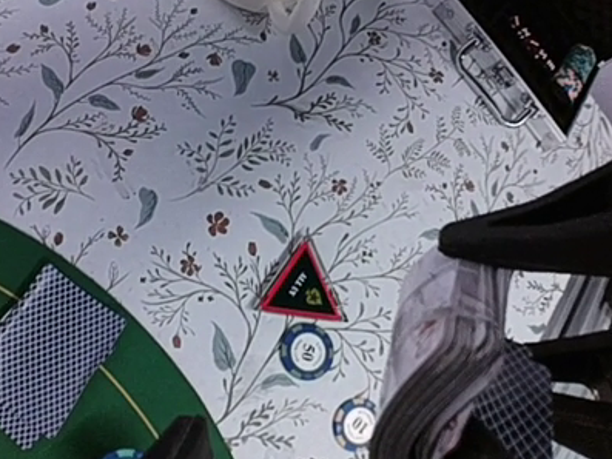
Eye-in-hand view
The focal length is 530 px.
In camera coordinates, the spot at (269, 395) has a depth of 0.336 metres.
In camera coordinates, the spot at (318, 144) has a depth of 0.406 metres.
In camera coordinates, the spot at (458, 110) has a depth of 0.493 metres.
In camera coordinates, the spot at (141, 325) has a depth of 0.310 metres.
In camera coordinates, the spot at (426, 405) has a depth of 0.093 metres.
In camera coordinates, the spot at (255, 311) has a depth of 0.348 metres.
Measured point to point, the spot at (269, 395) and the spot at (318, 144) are 0.193 metres apart.
